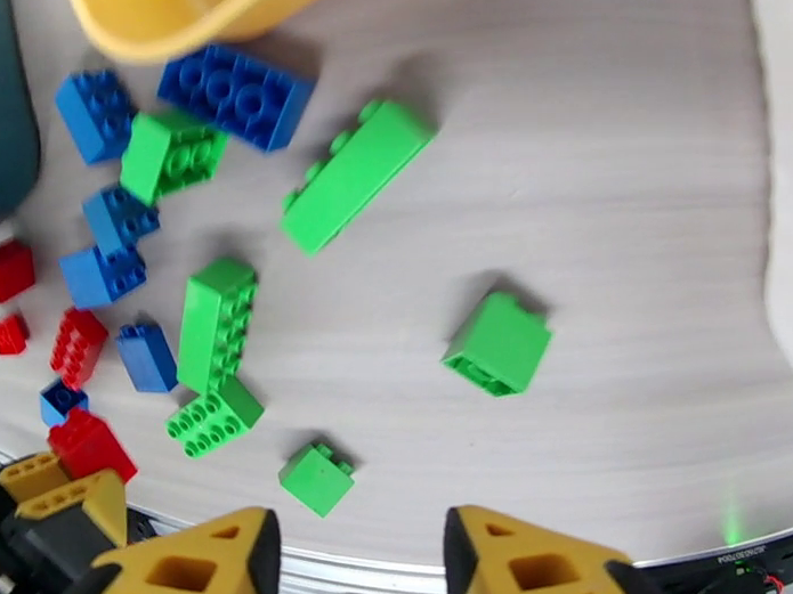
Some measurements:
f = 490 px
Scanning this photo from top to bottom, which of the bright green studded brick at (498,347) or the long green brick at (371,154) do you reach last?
The bright green studded brick
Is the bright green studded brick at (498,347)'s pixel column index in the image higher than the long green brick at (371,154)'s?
Yes
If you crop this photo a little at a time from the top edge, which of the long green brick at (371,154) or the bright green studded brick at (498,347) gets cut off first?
The long green brick
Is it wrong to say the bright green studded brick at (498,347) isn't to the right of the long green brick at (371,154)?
Yes
